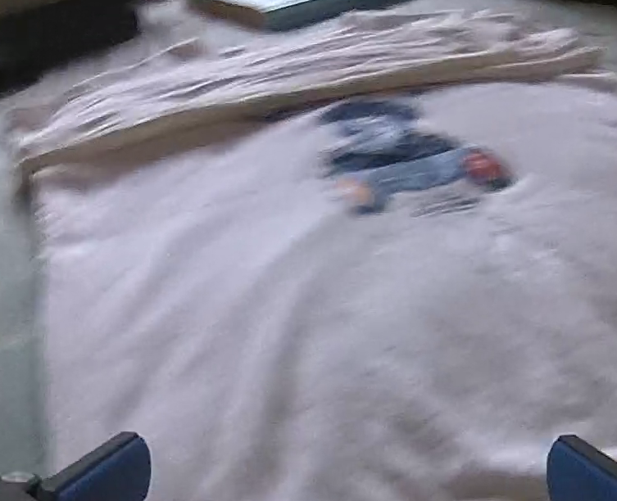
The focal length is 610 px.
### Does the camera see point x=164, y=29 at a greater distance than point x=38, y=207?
Yes

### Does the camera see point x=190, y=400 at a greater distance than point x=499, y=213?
No

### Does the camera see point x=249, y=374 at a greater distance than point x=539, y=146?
No

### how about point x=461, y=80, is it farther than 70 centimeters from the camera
No

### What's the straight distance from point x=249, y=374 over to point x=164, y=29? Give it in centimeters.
52.0

